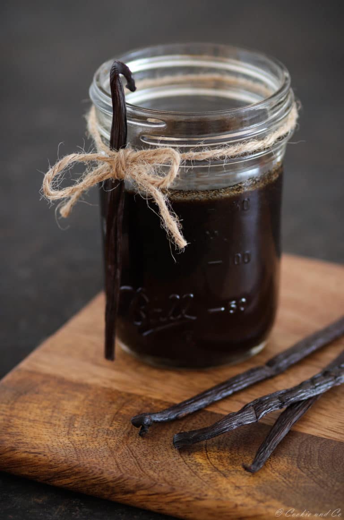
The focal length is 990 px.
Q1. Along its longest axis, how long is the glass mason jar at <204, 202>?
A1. 112 millimeters.

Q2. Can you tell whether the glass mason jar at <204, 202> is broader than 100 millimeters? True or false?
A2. False.

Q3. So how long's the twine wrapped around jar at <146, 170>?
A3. 82 millimeters.

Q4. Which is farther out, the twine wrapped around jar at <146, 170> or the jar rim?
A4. The jar rim.

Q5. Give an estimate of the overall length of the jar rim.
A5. 68 millimeters.

